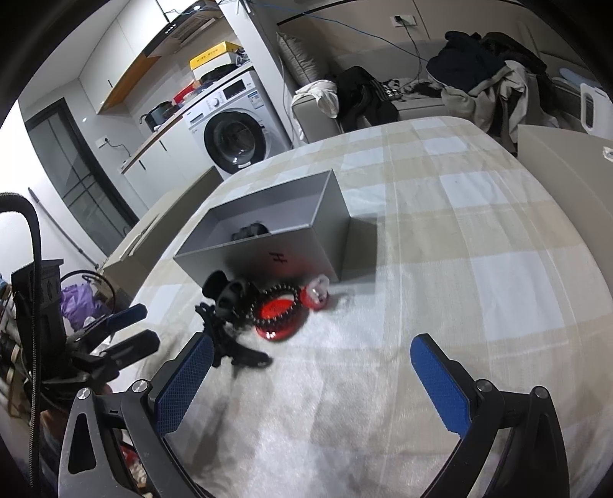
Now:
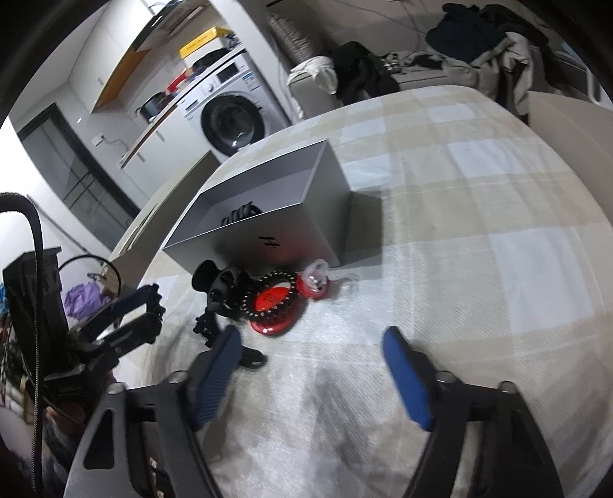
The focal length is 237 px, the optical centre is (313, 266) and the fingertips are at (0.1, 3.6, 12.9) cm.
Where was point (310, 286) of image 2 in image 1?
[312, 298]
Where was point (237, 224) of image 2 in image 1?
[249, 241]
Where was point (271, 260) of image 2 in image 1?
[278, 274]
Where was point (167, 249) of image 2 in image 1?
[177, 258]
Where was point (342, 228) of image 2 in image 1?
[341, 250]
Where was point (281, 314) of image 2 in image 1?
[285, 322]
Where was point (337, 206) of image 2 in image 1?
[338, 229]
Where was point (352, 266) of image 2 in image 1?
[349, 283]
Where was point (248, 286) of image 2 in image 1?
[255, 297]
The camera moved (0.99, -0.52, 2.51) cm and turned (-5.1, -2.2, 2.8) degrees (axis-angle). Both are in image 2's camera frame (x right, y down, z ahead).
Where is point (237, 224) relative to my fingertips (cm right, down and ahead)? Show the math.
Match in image 1: (249, 241)
Lens distortion: too large to triangulate
Estimated depth ≈ 16.5 cm
Right of the camera ≈ -5.6 cm
Down from the camera ≈ -3.1 cm
Offset = (right, down, depth) - fingertips = (-5.6, -3.1, 16.5) - (0.1, 3.6, 12.9) = (-5.7, -6.7, 3.6) cm
Would the fingertips close on that exact spot? no
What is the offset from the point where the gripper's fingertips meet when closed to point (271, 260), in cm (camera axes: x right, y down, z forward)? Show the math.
Match in image 1: (278, 274)
Lens distortion: small
Corrected for the turn = (278, 274) rotated by (5.1, 2.2, -2.8) degrees = (287, 254)
Parallax in x = 287 - 271 = 16 px
Pixels from centre = 287 - 313 = -26 px
Depth = (focal length × move right - pixels from centre × move ahead) / parallax = (237 × 0.99 - (-26) × 2.51) / 16 = (234.63 - (-65.26)) / 16 = 299.89 / 16 = 18.7 cm
Right of the camera = (x - centre x) × depth / focal length = (271 - 313) × 18.7 / 237 = -3.3 cm
Down from the camera = (y - centre y) × depth / focal length = (260 - 266) × 18.7 / 237 = -0.5 cm
Offset = (right, down, depth) - fingertips = (-3.3, -0.5, 18.7) - (0.1, 3.6, 12.9) = (-3.4, -4.1, 5.8) cm
Would the fingertips close on that exact spot? no
